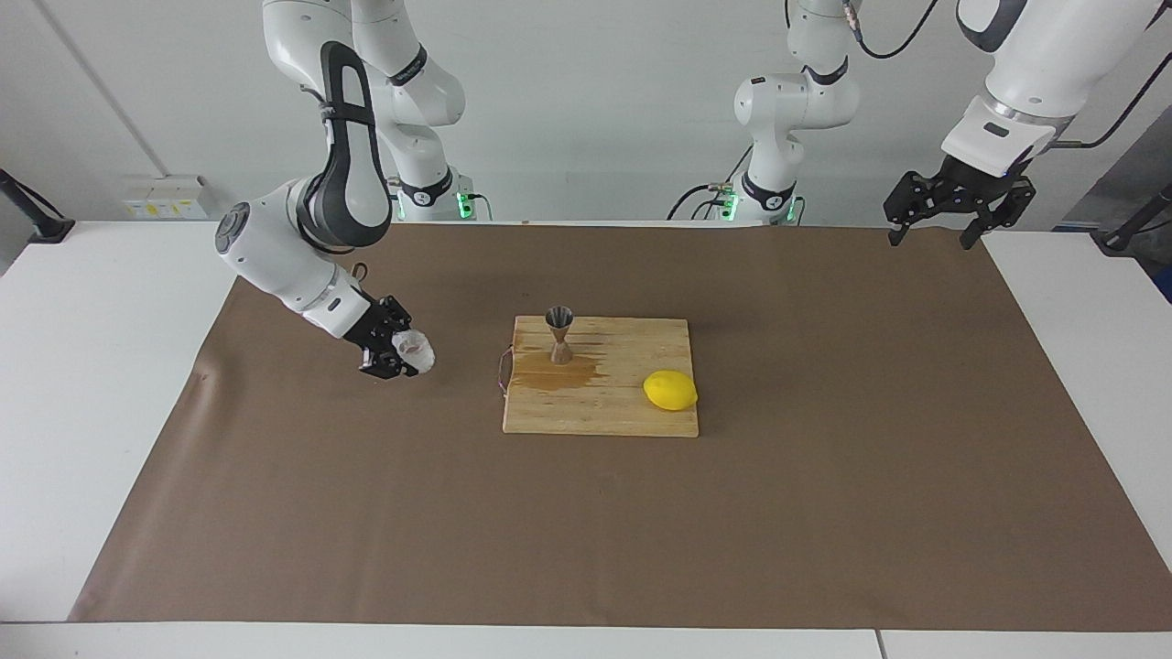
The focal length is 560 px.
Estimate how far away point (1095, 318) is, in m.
1.121
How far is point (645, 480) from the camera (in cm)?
90.6
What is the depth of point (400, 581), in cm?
81.3
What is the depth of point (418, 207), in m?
1.324
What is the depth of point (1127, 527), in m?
0.878
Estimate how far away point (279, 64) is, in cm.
73.4
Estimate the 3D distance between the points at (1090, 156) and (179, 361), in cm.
266.8
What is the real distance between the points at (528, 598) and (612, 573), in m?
0.124
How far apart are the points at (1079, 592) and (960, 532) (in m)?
0.167
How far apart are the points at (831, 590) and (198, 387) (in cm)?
109.2
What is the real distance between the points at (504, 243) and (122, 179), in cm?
154.2
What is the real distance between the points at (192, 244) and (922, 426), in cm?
148.1
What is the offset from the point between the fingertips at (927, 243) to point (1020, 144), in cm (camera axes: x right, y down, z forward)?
-3.3, -6.3, -19.8
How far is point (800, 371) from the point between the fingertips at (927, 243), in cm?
35.7
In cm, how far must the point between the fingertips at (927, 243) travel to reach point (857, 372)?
35.7
